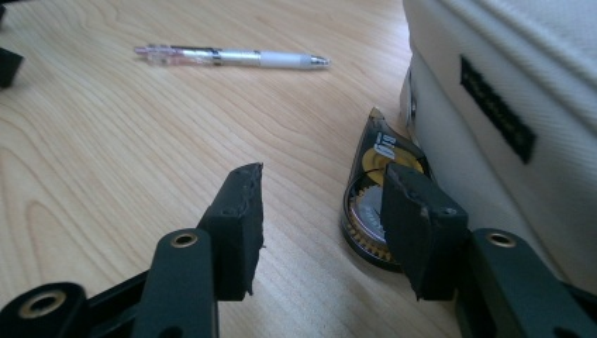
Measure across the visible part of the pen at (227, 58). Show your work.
Actual size ~ 14.7 cm
Edge pixels: (135, 53), (329, 64)
Size in the image = sqrt((329 - 135)**2 + (64 - 53)**2) = 194 px
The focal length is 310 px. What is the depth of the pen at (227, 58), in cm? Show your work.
Distance from the camera = focal length * actual size / size in the image = 310 * 14.7 / 194 = 23.5 cm
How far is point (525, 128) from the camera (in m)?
0.082
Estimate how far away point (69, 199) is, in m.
0.145
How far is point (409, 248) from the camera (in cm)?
8.0
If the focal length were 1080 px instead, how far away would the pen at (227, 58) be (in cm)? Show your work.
Distance from the camera = focal length * actual size / size in the image = 1080 * 14.7 / 194 = 81.8 cm
